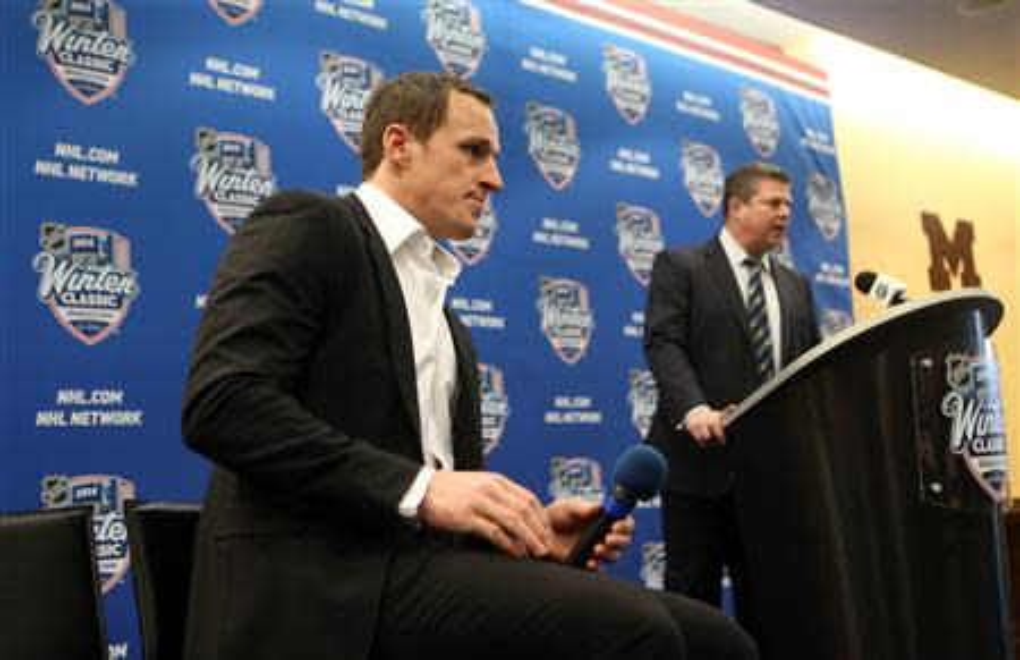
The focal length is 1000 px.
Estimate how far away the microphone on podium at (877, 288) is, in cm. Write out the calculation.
Endpoints: (856, 275), (906, 300)
Actual span ≈ 14.0 cm
Span in pixels = √((906 - 856)² + (300 - 275)²) = 56 px
Distance from the camera = focal length × actual span / span in pixels = 1000 × 14.0 / 56 = 250.0 cm
